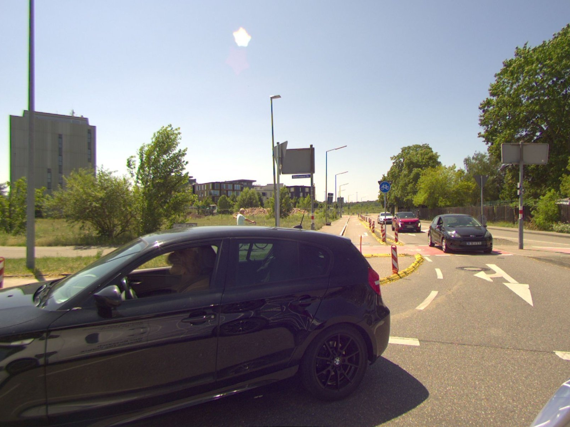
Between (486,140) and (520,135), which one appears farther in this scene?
(486,140)

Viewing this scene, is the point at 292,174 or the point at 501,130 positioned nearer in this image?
the point at 292,174

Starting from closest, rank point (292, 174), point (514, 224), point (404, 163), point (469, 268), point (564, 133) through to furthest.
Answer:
1. point (469, 268)
2. point (292, 174)
3. point (514, 224)
4. point (564, 133)
5. point (404, 163)

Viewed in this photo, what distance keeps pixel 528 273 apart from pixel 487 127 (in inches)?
1579

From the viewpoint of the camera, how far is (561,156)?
3508cm

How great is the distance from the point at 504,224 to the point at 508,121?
39.0ft

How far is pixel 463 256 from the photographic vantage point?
11.9 metres

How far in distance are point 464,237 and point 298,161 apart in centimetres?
730

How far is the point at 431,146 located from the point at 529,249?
66.4 meters

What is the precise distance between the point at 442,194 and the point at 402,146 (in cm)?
2444

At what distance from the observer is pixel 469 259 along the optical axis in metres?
11.3

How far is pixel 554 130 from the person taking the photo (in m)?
36.5

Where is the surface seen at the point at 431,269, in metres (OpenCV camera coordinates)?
(3.96, 1.45, 9.47)

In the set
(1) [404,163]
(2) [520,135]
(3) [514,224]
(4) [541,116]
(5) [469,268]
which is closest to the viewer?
(5) [469,268]

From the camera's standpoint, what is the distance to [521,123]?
37350 millimetres

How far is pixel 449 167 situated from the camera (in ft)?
188

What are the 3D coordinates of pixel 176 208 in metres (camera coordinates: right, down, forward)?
(-5.73, -0.25, 18.83)

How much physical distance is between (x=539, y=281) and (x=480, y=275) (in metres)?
1.19

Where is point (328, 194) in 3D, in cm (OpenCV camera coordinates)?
(485, -208, 3910)

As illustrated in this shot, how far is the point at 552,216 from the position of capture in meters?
27.1

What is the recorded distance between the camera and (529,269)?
9.14m

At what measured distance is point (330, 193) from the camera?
3905 centimetres

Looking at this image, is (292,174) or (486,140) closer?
(292,174)
